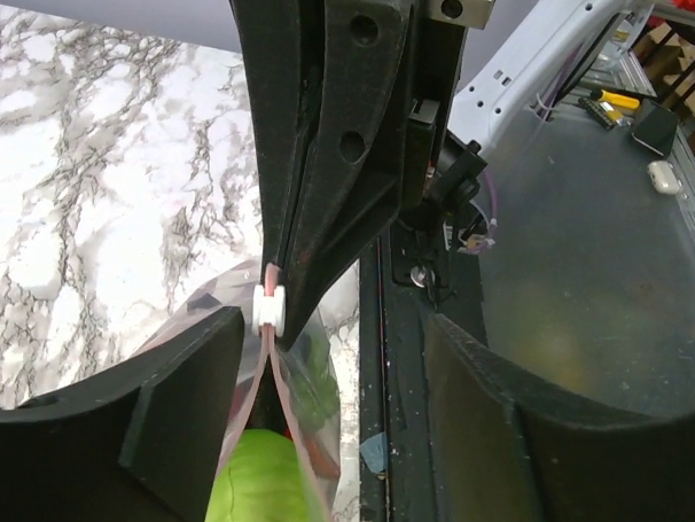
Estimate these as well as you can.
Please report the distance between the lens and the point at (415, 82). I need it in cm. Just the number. 15.9
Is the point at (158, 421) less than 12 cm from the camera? Yes
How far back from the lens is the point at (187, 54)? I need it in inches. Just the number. 25.6
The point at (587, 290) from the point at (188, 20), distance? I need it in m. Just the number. 0.682
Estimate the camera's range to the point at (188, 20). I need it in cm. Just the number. 66.4
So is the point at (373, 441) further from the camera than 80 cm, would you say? No
